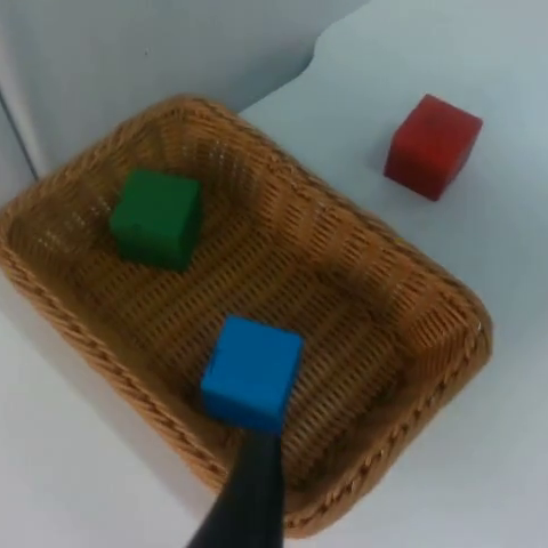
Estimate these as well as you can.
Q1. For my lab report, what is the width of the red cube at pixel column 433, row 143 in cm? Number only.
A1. 5.5

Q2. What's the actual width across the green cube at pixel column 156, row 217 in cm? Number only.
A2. 6.5

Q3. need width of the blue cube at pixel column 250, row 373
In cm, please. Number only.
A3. 5.0

